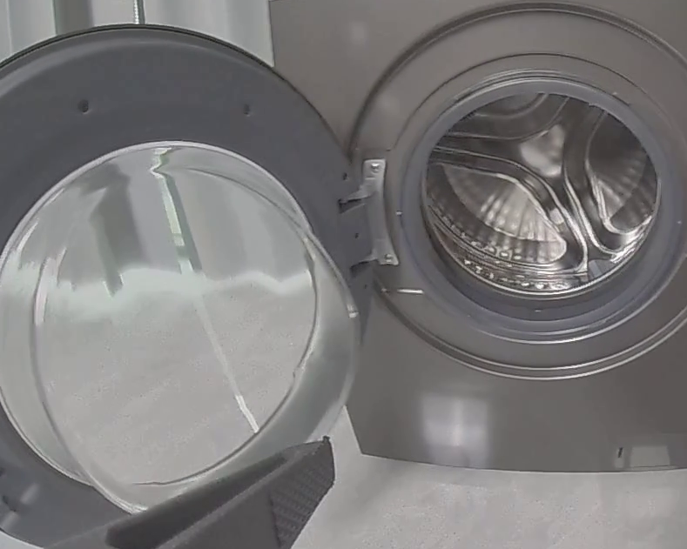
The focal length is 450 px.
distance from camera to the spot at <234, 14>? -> 1.040 m
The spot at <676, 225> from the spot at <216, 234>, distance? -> 0.465 m
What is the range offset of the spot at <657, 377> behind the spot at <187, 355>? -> 0.071 m
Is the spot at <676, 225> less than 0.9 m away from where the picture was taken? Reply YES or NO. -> YES
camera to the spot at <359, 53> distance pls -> 0.450 m
